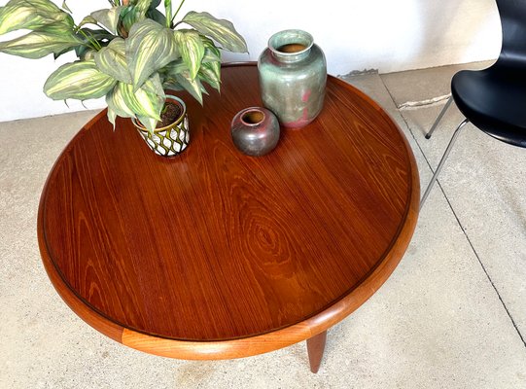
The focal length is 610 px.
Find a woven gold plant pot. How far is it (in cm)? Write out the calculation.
Position in the image: (168, 133)
Endpoints: (153, 150), (186, 106)
Span in the image = sqrt((186 - 153)^2 + (150 - 106)^2) = 55 px
Real span: about 13.5 cm
Depth = focal length * real span / span in the image = 610 * 13.5 / 55 = 149.7 cm
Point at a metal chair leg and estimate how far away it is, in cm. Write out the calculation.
Position in the image: (442, 161)
Endpoints: (420, 208), (465, 119)
Span in the image = sqrt((465 - 420)^2 + (208 - 119)^2) = 100 px
Real span: about 31.2 cm
Depth = focal length * real span / span in the image = 610 * 31.2 / 100 = 190.3 cm
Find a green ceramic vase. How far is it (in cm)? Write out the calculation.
Position in the image: (293, 78)
Endpoints: (289, 30), (297, 126)
Span in the image = sqrt((297 - 289)^2 + (126 - 30)^2) = 96 px
Real span: about 23.4 cm
Depth = focal length * real span / span in the image = 610 * 23.4 / 96 = 148.7 cm
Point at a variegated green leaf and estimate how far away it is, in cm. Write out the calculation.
Position in the image: (78, 82)
Endpoints: (44, 85), (116, 80)
Span in the image = sqrt((116 - 44)^2 + (85 - 80)^2) = 72 px
Real span: about 14.9 cm
Depth = focal length * real span / span in the image = 610 * 14.9 / 72 = 126.2 cm
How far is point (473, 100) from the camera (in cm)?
178.1
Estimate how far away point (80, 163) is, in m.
1.563
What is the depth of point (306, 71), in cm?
143.4
